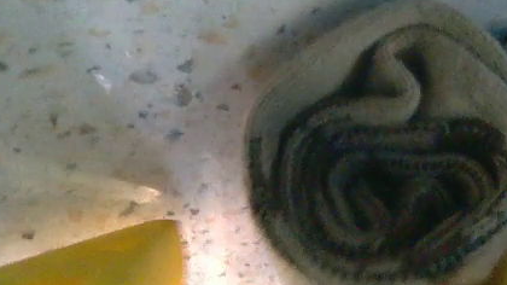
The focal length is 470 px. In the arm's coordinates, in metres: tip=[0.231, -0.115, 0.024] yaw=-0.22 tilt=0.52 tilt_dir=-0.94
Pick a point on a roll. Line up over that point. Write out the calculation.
Roll: pixel (386, 182)
Spot straight below the gripper: (294, 178)
Error right in the image ≈ 0.011 m
Error up in the image ≈ 0.020 m
Image right, in the arm's axes = (cos(yaw), sin(yaw)) = (cos(-0.22), sin(-0.22)) = (0.976, -0.218)
Image up, in the arm's axes = (-sin(yaw), cos(yaw)) = (0.218, 0.976)
Move = error right · image right + error up · image up = 0.011 · (0.976, -0.218) + 0.020 · (0.218, 0.976) = (0.015, 0.017) m
Target = tip + move = (0.231, -0.115) + (0.015, 0.017) = (0.246, -0.098) m
Length of the move = √(0.015² + 0.017²) = 0.023 m
Already lined up (within 0.02 m)? 0.023 ≥ 0.02, so no
